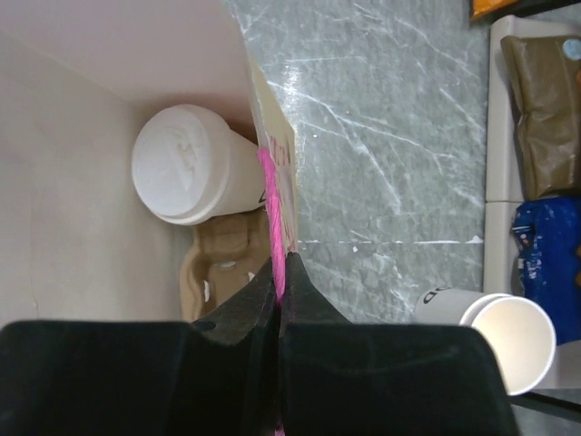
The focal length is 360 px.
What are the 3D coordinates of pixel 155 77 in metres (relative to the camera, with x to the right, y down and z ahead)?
(-0.086, -0.084, 0.215)

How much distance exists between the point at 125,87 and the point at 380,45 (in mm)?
329

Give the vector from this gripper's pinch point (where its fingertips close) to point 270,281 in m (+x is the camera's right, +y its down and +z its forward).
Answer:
(-0.003, 0.001, -0.041)

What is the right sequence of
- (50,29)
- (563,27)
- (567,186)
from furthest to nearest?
(563,27) → (567,186) → (50,29)

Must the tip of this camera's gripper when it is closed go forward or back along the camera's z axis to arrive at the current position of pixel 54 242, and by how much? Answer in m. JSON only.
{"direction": "forward", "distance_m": 0.043}

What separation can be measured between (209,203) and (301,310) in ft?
0.556

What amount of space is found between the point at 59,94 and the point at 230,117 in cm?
10.7

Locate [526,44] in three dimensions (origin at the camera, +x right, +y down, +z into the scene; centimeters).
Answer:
(26.4, -19.8, 40.7)

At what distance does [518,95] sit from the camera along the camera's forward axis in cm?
41.3

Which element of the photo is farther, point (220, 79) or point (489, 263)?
point (489, 263)

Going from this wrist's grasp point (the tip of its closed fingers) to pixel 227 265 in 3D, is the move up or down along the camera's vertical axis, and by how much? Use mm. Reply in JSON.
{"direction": "down", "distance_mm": 28}

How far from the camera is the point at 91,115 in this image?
211 millimetres

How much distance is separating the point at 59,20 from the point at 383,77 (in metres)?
0.358

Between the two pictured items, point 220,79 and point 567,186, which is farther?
point 567,186

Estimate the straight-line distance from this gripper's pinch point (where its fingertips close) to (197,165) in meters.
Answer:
0.113

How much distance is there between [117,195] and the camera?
23.1cm

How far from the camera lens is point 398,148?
43.9 centimetres

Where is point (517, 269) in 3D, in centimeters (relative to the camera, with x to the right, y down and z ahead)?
(26.5, 6.4, 42.6)

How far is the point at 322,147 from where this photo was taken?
424 mm

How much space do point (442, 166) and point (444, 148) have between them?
0.023 metres

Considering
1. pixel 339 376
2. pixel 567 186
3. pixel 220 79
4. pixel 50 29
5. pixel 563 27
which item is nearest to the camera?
pixel 339 376

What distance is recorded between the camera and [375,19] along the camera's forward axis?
1.435 feet

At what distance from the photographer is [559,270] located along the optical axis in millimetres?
394

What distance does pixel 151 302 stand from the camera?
262 millimetres

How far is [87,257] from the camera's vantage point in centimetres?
21.1

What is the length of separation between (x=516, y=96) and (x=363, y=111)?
6.99 inches
